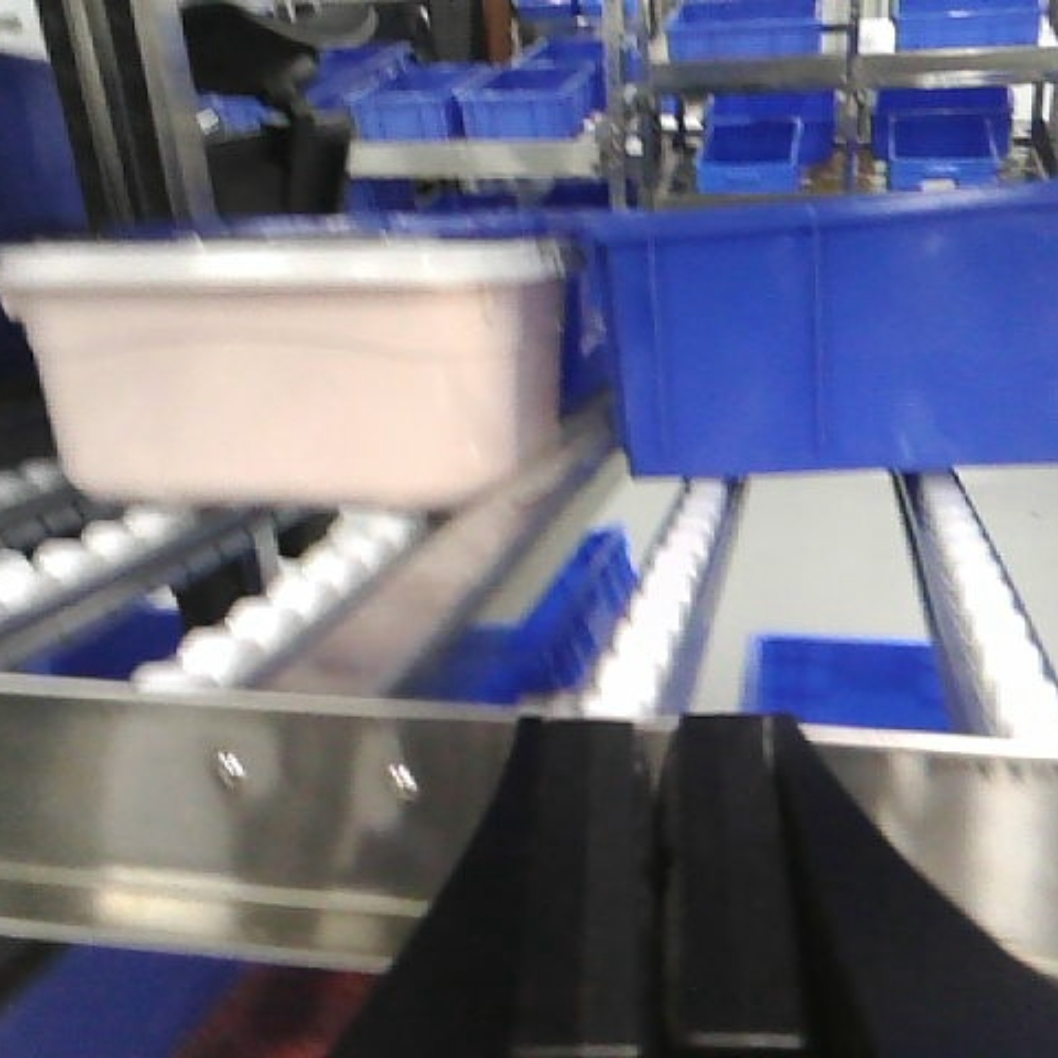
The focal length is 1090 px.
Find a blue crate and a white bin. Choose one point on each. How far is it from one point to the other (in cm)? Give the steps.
Blue crate: pixel (975, 320), depth: about 64.1 cm
White bin: pixel (294, 364), depth: about 60.1 cm
Difference in the image plane: about 38.6 cm
Depth difference = 64.1 - 60.1 = 4.0 cm
Total distance = sqrt(difference in the image plane^2 + depth difference^2) = sqrt(38.6^2 + 4.0^2) = 38.8 cm
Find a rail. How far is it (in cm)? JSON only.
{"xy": [206, 818], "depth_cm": 36.4}
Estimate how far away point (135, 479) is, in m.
0.646
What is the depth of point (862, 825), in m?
0.096
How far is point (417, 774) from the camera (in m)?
0.344
